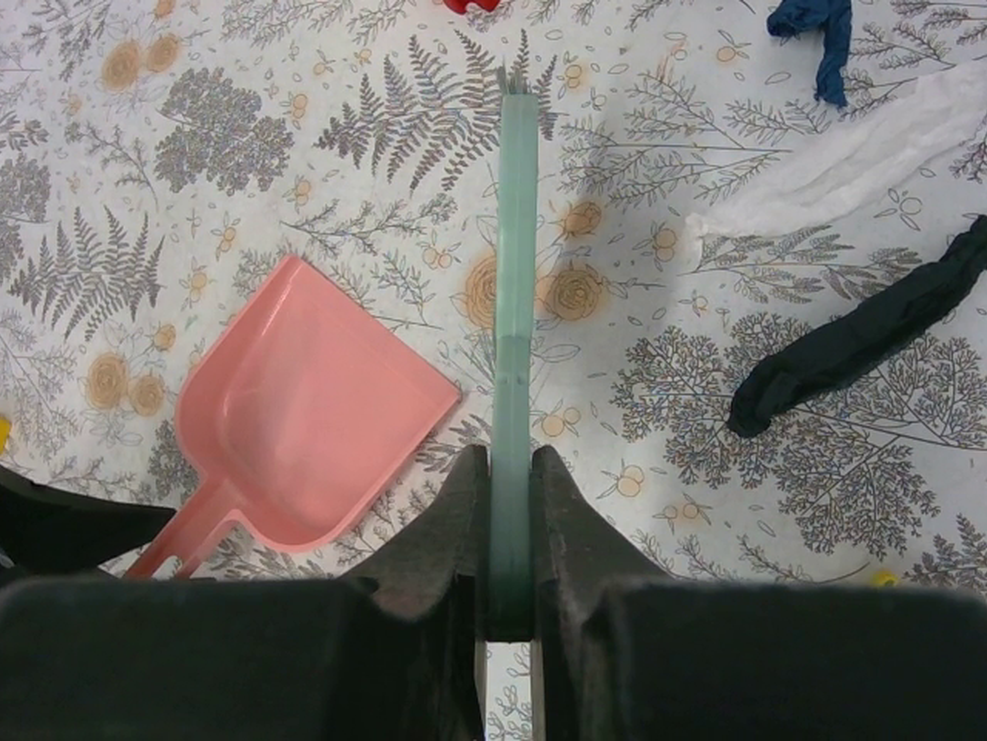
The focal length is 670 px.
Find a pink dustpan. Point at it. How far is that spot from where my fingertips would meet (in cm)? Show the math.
Where the fingertips would meet: pixel (511, 460), depth ≈ 14.9 cm
Pink dustpan: pixel (310, 402), depth ≈ 38.7 cm
Ahead = object depth - fingertip depth = 38.7 - 14.9 = 23.8 cm
Right of the fingertips ≈ -11.8 cm
Down from the fingertips ≈ -0.4 cm
Distance = sqrt(ahead^2 + right^2 + down^2) = sqrt(23.8^2 + (-11.8)^2 + (-0.4)^2) = 26.6 cm
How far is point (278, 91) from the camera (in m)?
0.432
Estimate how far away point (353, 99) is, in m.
0.408
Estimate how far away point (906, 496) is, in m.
0.274
